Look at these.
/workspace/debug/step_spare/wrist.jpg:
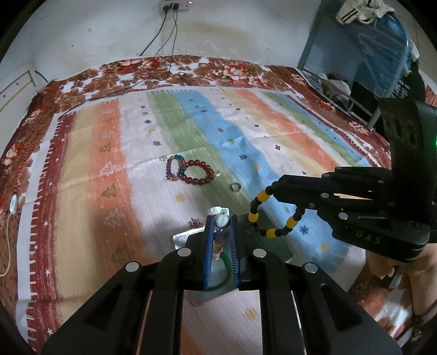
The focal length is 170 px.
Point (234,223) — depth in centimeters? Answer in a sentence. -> The camera is 10.7 cm from point (234,223).
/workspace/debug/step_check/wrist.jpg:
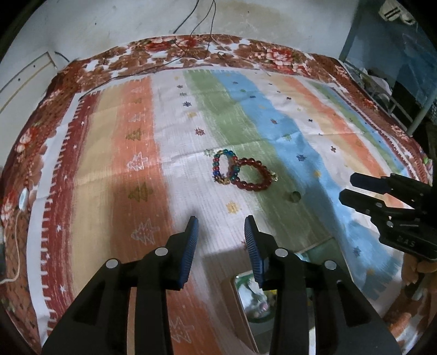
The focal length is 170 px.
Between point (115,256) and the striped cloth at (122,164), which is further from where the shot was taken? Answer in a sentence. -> It would be the striped cloth at (122,164).
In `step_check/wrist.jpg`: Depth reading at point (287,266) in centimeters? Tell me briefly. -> Close to 6.4 cm.
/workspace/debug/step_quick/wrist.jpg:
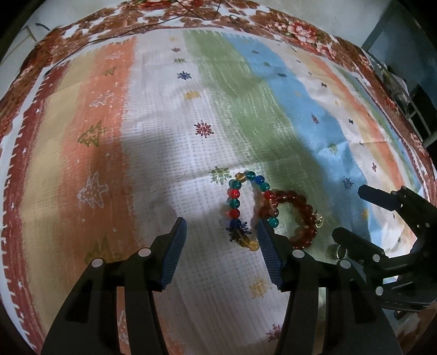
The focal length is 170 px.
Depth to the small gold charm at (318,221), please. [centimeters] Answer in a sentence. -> I'd estimate 17.1 cm.
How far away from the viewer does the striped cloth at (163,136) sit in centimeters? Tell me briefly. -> Roughly 17.0 cm.
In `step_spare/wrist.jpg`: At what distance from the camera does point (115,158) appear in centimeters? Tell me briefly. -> 33.4 cm, roughly.
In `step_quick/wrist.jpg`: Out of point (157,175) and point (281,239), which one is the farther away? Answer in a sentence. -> The more distant is point (157,175).
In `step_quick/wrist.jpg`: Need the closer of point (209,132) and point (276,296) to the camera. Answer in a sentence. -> The closer one is point (276,296).
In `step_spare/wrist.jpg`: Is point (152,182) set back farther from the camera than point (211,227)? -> yes
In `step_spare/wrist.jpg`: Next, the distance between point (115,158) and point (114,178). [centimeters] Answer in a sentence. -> They're about 6.1 cm apart.
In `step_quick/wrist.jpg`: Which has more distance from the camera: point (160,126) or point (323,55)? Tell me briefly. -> Probably point (323,55).
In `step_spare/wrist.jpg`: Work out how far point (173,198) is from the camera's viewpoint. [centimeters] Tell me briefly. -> 30.5 cm.
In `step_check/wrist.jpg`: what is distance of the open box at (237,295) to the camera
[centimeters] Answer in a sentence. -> The depth is 12.7 cm.
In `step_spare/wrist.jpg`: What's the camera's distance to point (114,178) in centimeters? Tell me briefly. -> Around 30.1 cm.
